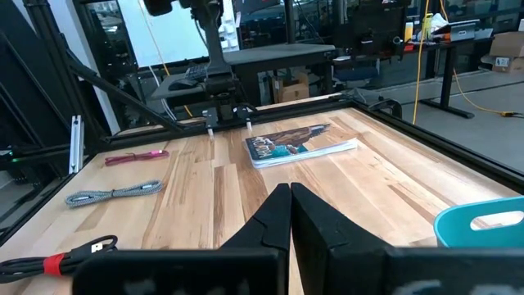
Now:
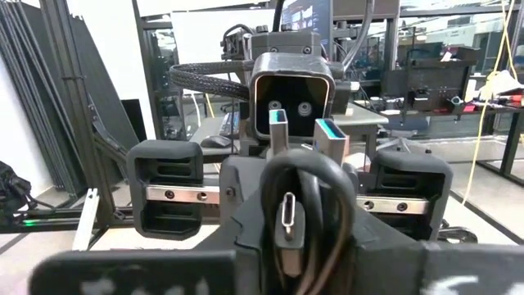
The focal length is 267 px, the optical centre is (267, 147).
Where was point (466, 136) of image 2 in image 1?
[412, 81]
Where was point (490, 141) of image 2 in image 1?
[432, 83]
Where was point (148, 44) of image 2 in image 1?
[89, 20]
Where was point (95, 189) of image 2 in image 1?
[79, 116]
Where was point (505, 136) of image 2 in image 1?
[443, 75]
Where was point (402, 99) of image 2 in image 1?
[351, 48]
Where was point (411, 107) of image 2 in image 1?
[359, 52]
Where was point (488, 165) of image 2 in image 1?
[430, 101]
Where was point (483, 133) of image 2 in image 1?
[426, 77]
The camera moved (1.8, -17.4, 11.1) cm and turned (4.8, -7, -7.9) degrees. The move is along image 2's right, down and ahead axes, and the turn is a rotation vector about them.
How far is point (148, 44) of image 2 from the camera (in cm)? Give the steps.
In image 1: (89, 20)
Lens distortion: small
With the camera's turn undone = (89, 20) rotated by (-4.8, 7, 7.9) degrees = (153, 35)
Parallax in y = 35 − 44 = -9 px, too small to triangulate
Depth ≈ 332.2 cm
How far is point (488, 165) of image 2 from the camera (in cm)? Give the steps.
In image 1: (430, 101)
Lens distortion: small
With the camera's turn undone = (430, 101) rotated by (-4.8, 7, 7.9) degrees = (481, 148)
Parallax in y = 148 − 165 = -17 px
Pixels from centre = 148 − 147 = 1 px
Depth = (focal length × move down − pixels from centre × move ahead) / parallax = (267 × (-17.4) − 1 × 11.1) / (-17) = (-4645.8 − 11.1) / (-17) = -4656.9 / (-17) = 273.9 cm
